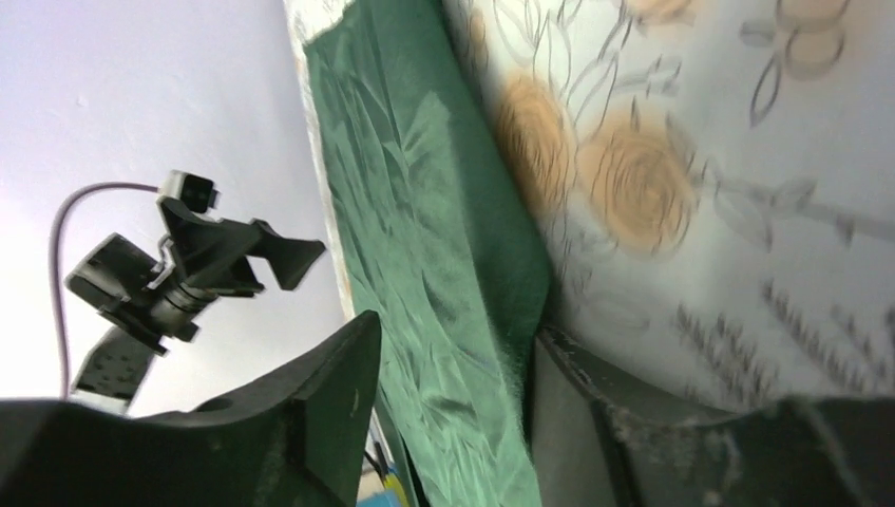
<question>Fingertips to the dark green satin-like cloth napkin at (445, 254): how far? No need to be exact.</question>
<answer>Roughly 3 cm.</answer>
